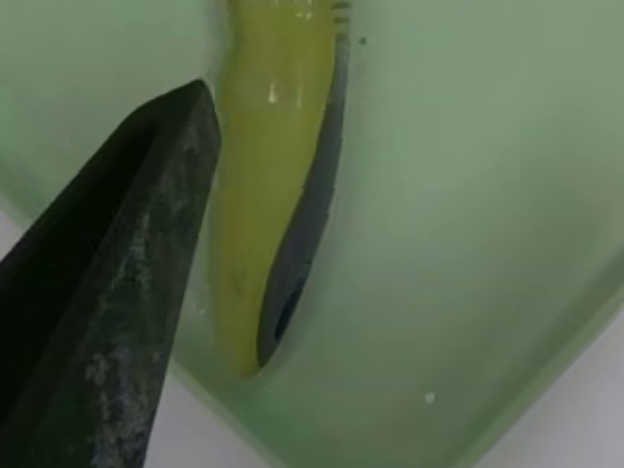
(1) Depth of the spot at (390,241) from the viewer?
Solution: The depth is 24.9cm.
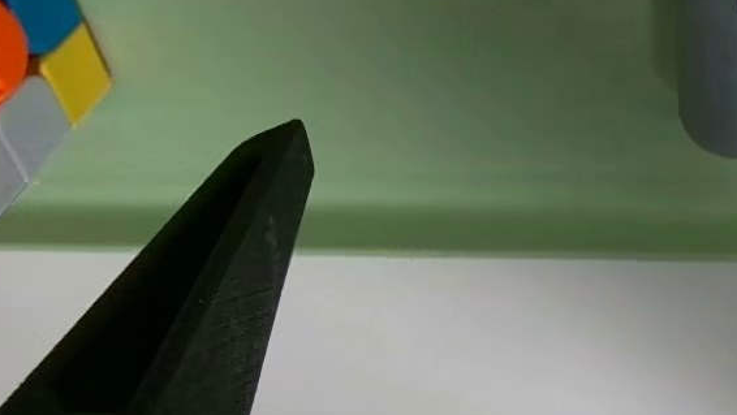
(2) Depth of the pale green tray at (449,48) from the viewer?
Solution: The depth is 19.1cm.
